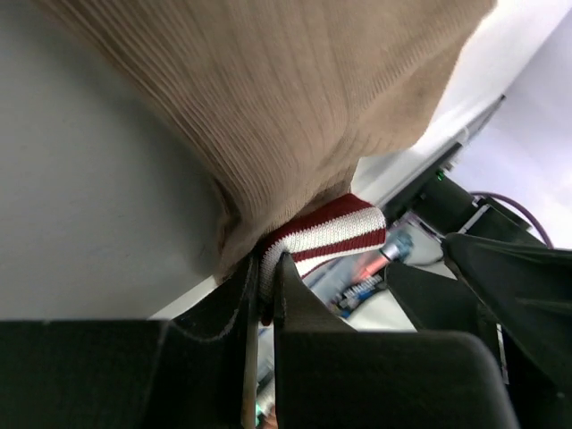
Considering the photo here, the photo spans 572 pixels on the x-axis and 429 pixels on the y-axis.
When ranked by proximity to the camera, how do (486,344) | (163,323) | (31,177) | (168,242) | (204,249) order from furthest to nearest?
(486,344), (204,249), (168,242), (31,177), (163,323)

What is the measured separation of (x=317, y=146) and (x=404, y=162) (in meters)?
0.223

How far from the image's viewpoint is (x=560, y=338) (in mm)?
140

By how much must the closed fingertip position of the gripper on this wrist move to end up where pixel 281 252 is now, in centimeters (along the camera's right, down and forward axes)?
(0.5, -0.3, -0.9)

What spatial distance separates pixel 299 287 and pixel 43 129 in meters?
0.073

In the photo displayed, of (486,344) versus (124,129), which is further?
(486,344)

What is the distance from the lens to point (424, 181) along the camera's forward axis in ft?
1.398

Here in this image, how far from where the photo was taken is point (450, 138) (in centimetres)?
41.7

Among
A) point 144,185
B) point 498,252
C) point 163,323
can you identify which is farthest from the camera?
point 498,252

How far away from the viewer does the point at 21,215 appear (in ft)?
0.193

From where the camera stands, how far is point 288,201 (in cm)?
11.6

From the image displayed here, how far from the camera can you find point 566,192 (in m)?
0.605

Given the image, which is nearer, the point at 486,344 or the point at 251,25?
the point at 251,25

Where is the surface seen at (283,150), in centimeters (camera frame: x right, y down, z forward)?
(0.0, -1.7, 9.1)

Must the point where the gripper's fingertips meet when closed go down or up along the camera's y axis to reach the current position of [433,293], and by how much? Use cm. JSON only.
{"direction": "down", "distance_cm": 2.5}

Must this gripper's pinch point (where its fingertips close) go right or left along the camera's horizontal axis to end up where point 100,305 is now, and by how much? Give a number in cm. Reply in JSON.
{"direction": "left", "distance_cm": 4.5}

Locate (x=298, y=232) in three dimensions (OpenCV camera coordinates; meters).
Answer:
(0.006, 0.007, 0.143)

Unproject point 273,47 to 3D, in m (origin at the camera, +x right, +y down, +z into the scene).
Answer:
(-0.002, -0.033, 0.069)

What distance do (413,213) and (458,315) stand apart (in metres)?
0.278

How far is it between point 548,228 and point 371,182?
1.939ft

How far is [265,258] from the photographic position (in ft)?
0.432

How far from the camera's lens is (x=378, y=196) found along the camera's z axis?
1.047ft

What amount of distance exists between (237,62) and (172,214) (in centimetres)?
4.5

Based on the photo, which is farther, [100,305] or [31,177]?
[100,305]

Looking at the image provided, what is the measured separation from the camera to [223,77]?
0.065 m

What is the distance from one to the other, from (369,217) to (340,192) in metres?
0.017

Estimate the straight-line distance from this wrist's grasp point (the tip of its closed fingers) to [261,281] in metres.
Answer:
0.038
